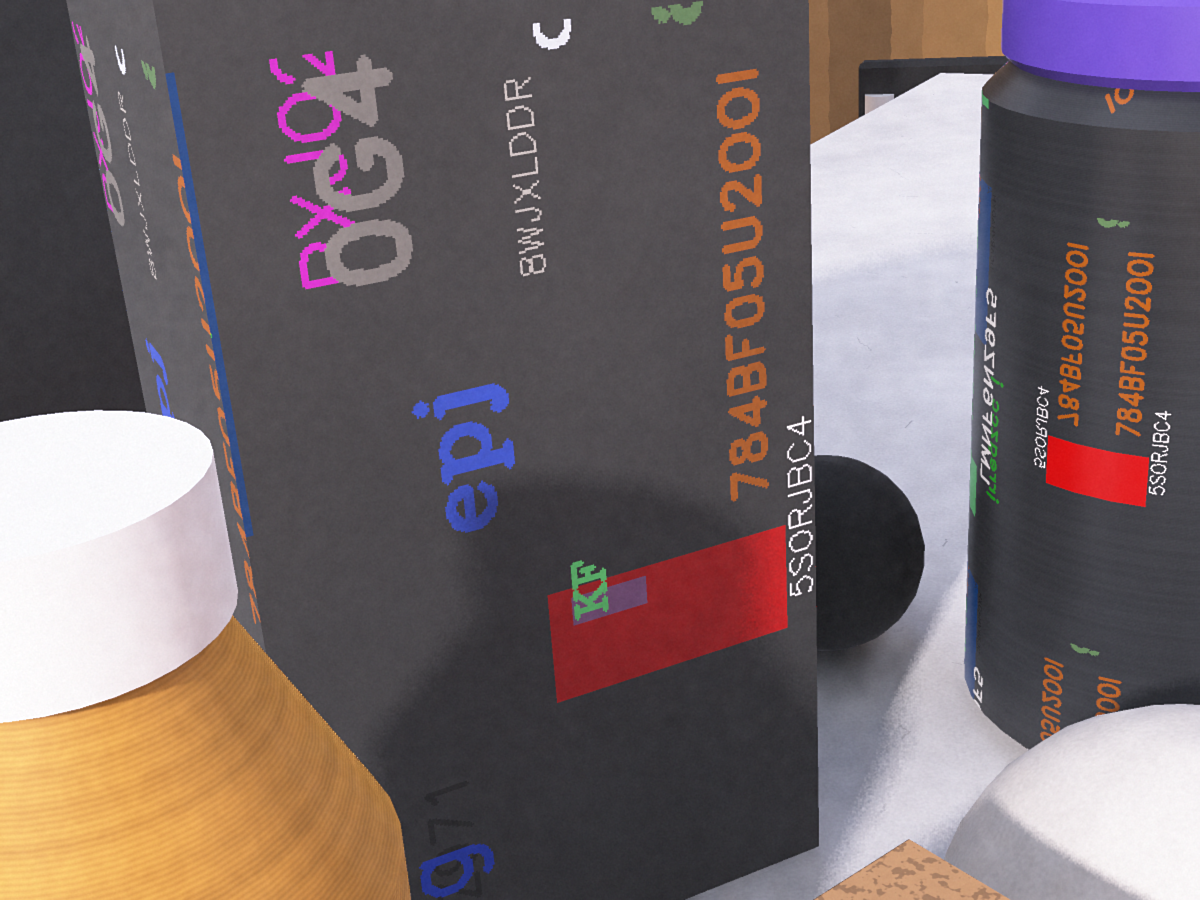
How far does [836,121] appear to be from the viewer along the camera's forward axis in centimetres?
282.2

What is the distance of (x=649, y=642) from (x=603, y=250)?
0.065 meters

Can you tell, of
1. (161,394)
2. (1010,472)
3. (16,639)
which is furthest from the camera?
(1010,472)

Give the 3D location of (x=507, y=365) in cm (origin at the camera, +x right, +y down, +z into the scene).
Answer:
(-1.3, -1.2, 21.8)

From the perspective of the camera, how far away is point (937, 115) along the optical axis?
2.818 feet

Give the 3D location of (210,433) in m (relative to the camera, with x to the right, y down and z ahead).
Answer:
(-0.054, -0.002, 0.214)

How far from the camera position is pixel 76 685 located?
115mm

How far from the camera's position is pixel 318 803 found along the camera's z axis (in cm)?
13.1

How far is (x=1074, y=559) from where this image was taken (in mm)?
271

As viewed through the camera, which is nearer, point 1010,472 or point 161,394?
point 161,394

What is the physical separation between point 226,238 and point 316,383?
23 millimetres

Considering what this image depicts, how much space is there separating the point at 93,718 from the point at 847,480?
226 millimetres

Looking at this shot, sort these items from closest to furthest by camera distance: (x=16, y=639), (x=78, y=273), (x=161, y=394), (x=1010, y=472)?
(x=16, y=639) → (x=161, y=394) → (x=1010, y=472) → (x=78, y=273)

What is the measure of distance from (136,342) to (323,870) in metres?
0.151

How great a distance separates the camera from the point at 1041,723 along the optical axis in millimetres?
288

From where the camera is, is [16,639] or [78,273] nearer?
[16,639]

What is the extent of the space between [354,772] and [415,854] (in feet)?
0.339

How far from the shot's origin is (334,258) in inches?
7.91

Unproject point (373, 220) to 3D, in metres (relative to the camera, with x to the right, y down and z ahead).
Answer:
(-0.030, -0.030, 0.202)

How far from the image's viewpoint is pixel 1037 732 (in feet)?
0.950

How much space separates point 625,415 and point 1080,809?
85 millimetres

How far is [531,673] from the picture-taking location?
23.7 cm

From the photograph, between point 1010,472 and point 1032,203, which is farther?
point 1010,472
